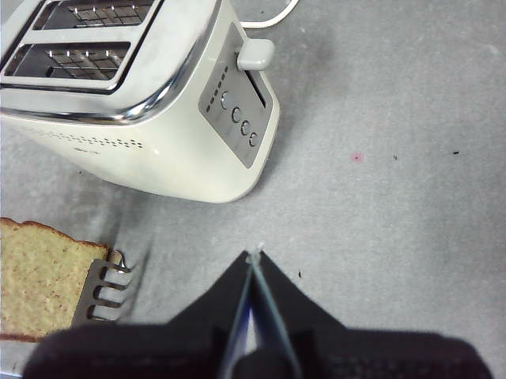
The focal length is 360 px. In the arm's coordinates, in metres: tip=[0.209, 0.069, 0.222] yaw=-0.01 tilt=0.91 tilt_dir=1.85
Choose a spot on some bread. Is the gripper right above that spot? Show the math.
Bread: at (44, 264)
Spot straight below the gripper: (342, 327)
Offset right in the picture ≈ -0.289 m
Offset up in the picture ≈ 0.063 m
Picture right, in the arm's axes = (cos(yaw), sin(yaw)) = (cos(-0.01), sin(-0.01)) = (1.000, -0.010)
Picture up, in the arm's axes = (-sin(yaw), cos(yaw)) = (0.010, 1.000)
Move = offset right × picture right + offset up × picture up = -0.289 × (1.000, -0.010) + 0.063 × (0.010, 1.000) = (-0.288, 0.066) m
New position = tip + move = (0.209, 0.069) + (-0.288, 0.066) = (-0.079, 0.135) m
Length of the move = √((-0.288)² + 0.066²) = 0.295 m
Lined up (within 0.02 m)? 0.295 ≥ 0.02, so no
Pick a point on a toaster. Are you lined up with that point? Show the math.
Toaster: at (150, 92)
Spot straight below the gripper: (342, 327)
Offset right in the picture ≈ -0.087 m
Offset up in the picture ≈ 0.130 m
Picture right, in the arm's axes = (cos(yaw), sin(yaw)) = (cos(-0.01), sin(-0.01)) = (1.000, -0.010)
Picture up, in the arm's axes = (-sin(yaw), cos(yaw)) = (0.010, 1.000)
Move = offset right × picture right + offset up × picture up = -0.087 × (1.000, -0.010) + 0.130 × (0.010, 1.000) = (-0.086, 0.131) m
New position = tip + move = (0.209, 0.069) + (-0.086, 0.131) = (0.123, 0.200) m
Length of the move = √((-0.086)² + 0.131²) = 0.157 m
Lined up (within 0.02 m)? 0.157 ≥ 0.02, so no
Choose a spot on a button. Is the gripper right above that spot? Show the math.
Button: at (245, 128)
Spot straight below the gripper: (342, 327)
Offset right in the picture ≈ -0.057 m
Offset up in the picture ≈ 0.161 m
Picture right, in the arm's axes = (cos(yaw), sin(yaw)) = (cos(-0.01), sin(-0.01)) = (1.000, -0.010)
Picture up, in the arm's axes = (-sin(yaw), cos(yaw)) = (0.010, 1.000)
Move = offset right × picture right + offset up × picture up = -0.057 × (1.000, -0.010) + 0.161 × (0.010, 1.000) = (-0.055, 0.162) m
New position = tip + move = (0.209, 0.069) + (-0.055, 0.162) = (0.154, 0.231) m
Length of the move = √((-0.055)² + 0.162²) = 0.171 m
Lined up (within 0.02 m)? 0.171 ≥ 0.02, so no
